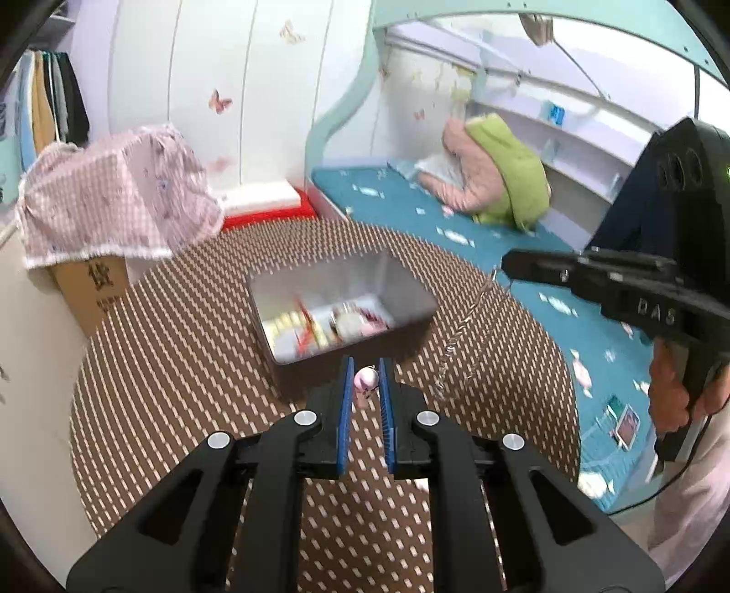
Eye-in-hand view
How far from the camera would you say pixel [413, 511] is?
I'd estimate 15.6cm.
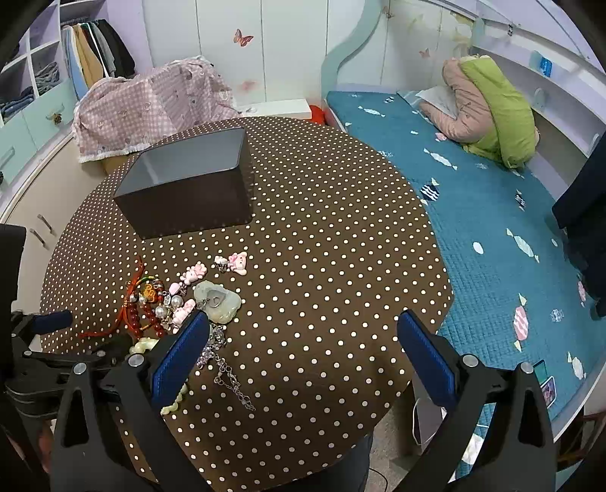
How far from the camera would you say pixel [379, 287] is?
I'd estimate 18.7cm.
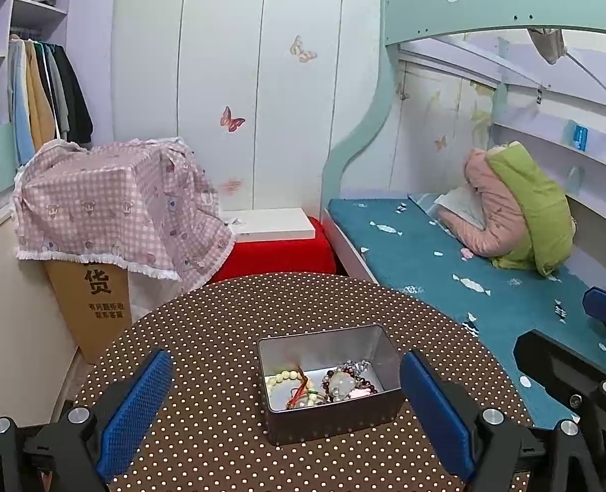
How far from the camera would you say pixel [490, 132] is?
I'd estimate 169.1cm.
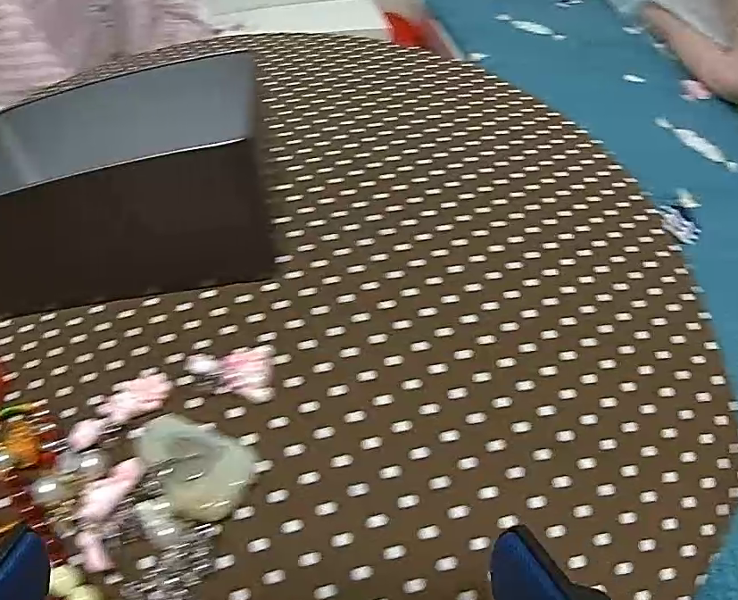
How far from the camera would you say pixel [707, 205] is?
I'd estimate 72.6cm.
